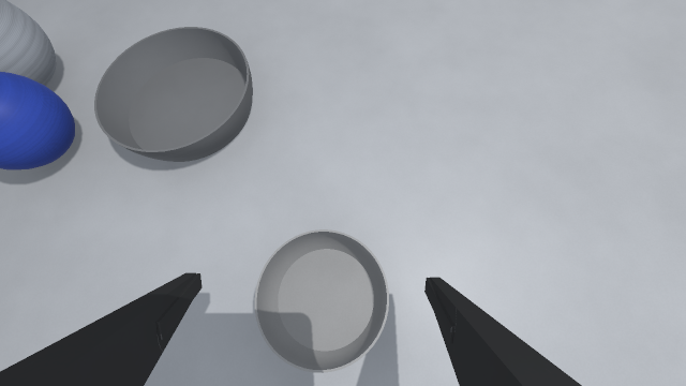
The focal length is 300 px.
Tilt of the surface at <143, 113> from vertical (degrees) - 90 degrees
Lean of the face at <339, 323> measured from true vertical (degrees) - 90 degrees
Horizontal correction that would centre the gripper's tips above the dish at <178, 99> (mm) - 156 mm
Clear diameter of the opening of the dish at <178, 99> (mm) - 95 mm
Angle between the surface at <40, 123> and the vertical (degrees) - 13 degrees
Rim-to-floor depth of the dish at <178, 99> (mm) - 21 mm
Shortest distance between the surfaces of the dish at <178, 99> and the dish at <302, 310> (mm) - 79 mm
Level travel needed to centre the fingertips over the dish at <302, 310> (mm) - 4 mm
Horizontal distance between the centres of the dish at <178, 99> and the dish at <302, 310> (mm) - 159 mm
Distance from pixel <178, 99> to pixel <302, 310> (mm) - 167 mm
